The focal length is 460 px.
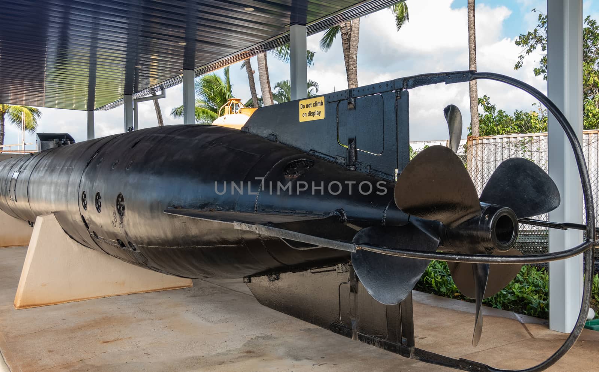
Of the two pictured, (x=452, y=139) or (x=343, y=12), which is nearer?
(x=452, y=139)

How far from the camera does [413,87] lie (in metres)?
3.00

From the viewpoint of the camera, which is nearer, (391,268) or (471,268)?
(391,268)

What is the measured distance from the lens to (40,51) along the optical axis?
452 inches

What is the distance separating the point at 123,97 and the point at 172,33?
9161 mm

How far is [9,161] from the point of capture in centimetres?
987

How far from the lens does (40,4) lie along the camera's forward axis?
829 cm

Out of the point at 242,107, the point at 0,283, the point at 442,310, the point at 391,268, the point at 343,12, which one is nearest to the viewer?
the point at 391,268

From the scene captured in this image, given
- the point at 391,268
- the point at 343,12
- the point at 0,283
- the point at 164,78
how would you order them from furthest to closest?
the point at 164,78
the point at 343,12
the point at 0,283
the point at 391,268

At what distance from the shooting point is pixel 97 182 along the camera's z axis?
5246 millimetres

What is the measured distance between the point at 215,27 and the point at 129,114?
9214 mm

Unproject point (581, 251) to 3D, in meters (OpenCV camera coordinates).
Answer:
(1.37, 0.32, 2.25)

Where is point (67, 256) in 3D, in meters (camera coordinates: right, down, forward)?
(-3.00, 0.91, 6.00)

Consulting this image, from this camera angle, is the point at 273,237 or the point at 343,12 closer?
the point at 273,237

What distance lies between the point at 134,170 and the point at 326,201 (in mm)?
2387

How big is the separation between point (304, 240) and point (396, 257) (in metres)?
0.53

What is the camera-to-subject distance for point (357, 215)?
9.92ft

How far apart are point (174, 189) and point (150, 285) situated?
2.84 meters

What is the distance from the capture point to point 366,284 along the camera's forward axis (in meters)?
2.48

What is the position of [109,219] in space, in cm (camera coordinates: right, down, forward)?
(-202, 36, 495)

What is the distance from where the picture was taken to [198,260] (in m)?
4.12

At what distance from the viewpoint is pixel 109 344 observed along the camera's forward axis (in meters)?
4.45

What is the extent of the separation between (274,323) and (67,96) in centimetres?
1651
